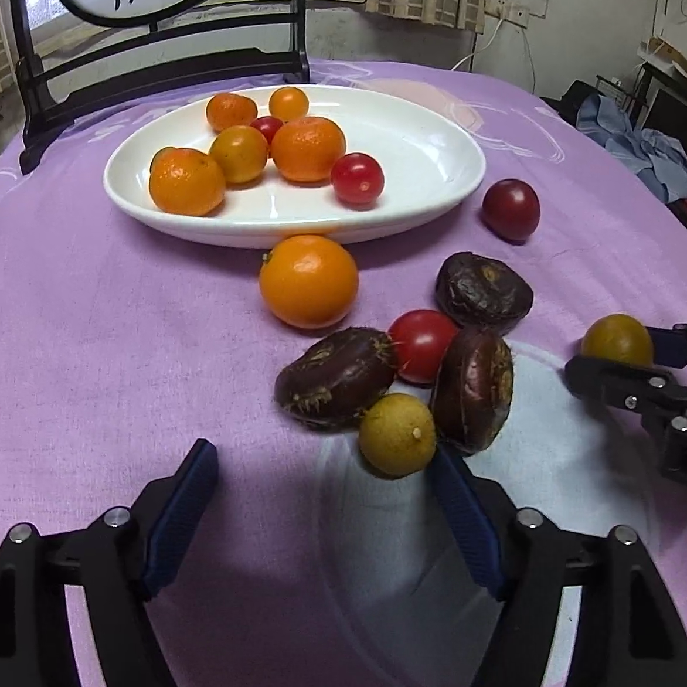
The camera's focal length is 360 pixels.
Q1. A laser rangefinder at the camera fires one pulse that strikes both the yellow-green citrus at column 396, row 435 and the dark red tomato at column 510, row 209. Does the reflection off the yellow-green citrus at column 396, row 435 come back later?
A1. no

Q2. Which direction, left or right, would you tug the dark wooden screen stand at column 163, row 68 to get it farther from the middle of the image?
A2. left

Q3. For someone facing the lens head-on, which arm, right or left, could reach the dark red tomato at column 510, row 209 without crossing their body?
A3. left

Q4. In a vertically flipped version of this photo, is the dark wooden screen stand at column 163, row 68 on the right or left?
A4. left

Q5. Were both items moved onto the same ray from the camera without changing their distances, which would be the occluder, the yellow-green citrus at column 396, row 435 or the dark red tomato at column 510, row 209?
A5. the yellow-green citrus

